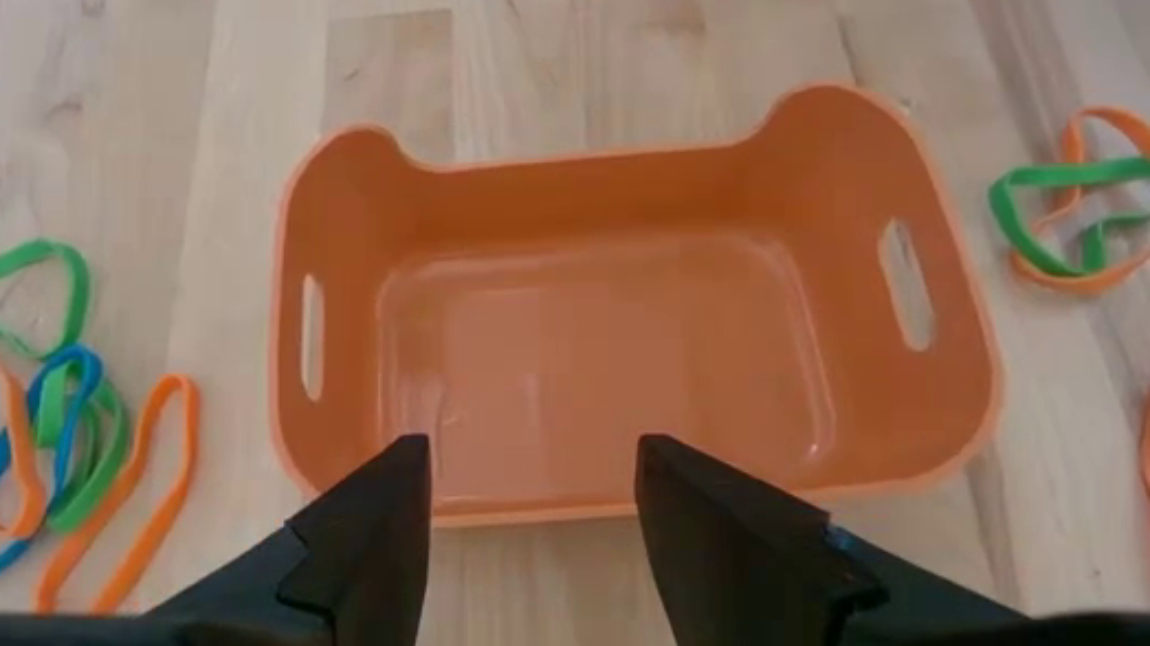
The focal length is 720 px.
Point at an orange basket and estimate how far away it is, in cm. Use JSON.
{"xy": [539, 310], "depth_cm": 21.9}
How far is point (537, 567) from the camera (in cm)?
19.6
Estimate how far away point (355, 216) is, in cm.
19.7
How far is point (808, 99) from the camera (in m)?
0.178
